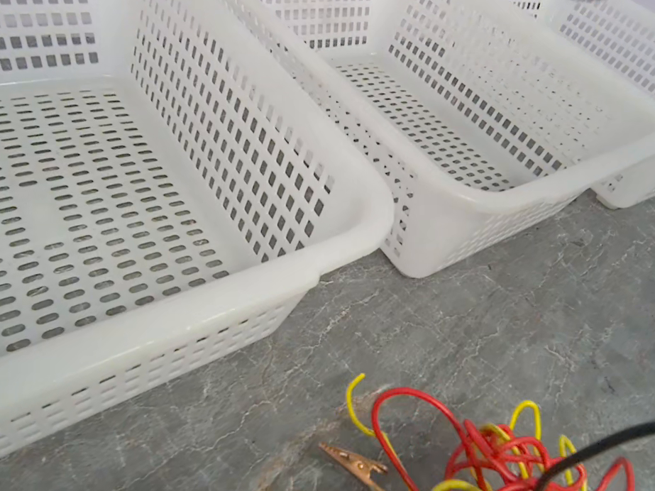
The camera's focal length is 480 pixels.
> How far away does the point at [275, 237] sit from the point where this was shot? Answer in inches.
11.2
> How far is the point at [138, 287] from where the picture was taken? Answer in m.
0.283
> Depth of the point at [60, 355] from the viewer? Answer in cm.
14.1
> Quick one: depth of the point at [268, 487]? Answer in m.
0.228
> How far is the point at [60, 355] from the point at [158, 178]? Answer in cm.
22.2
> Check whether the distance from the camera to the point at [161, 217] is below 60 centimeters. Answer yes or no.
Yes.
